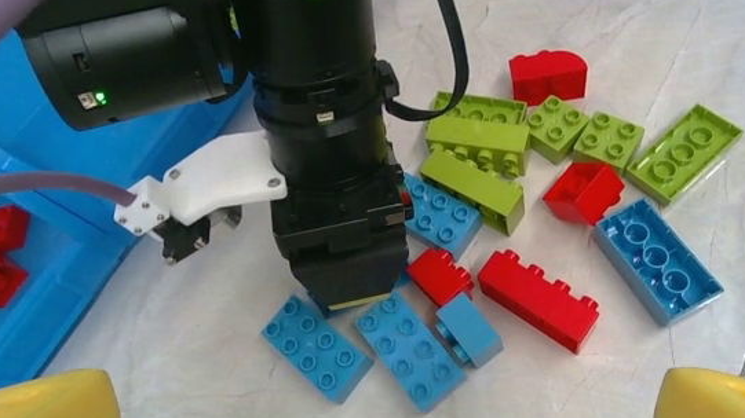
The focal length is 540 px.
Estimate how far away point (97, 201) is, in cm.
35.7
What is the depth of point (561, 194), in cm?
32.1
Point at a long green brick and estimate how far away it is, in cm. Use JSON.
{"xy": [700, 138], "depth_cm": 32.7}
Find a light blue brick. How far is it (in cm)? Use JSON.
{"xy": [299, 333], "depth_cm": 32.5}
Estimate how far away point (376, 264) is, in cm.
27.5
